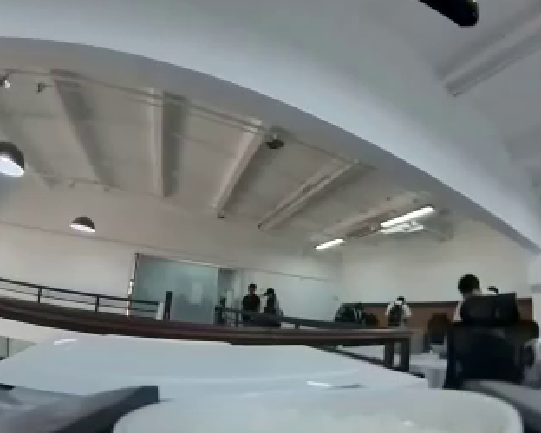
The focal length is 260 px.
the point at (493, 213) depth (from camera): 209.8 cm
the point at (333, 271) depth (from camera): 529.0 cm
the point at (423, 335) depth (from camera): 186.9 cm
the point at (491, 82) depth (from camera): 205.9 cm
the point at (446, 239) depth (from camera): 412.2 cm
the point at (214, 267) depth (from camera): 545.1 cm
